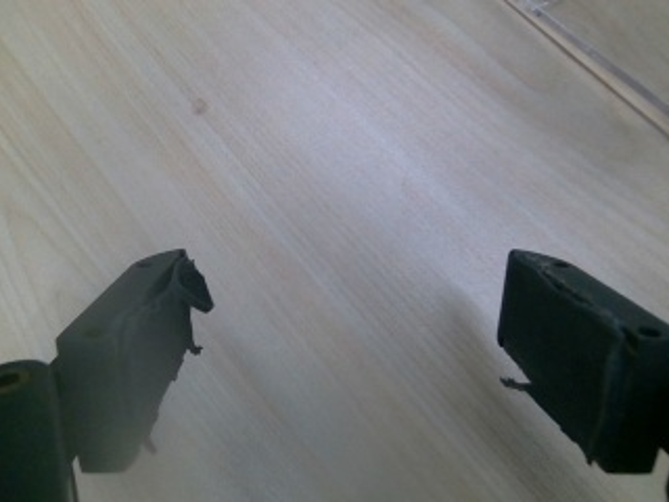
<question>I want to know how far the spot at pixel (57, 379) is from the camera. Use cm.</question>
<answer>I'd say 6.4 centimetres.</answer>
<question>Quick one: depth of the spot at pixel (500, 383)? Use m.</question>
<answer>Looks like 0.130 metres.</answer>
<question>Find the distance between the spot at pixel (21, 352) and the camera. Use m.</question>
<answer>Looks like 0.150 metres.</answer>
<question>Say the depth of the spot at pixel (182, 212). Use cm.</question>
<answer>Maybe 15.2 centimetres.</answer>
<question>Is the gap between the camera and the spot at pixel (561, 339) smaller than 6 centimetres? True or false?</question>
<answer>false</answer>
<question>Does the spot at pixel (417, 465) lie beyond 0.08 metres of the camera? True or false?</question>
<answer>true</answer>
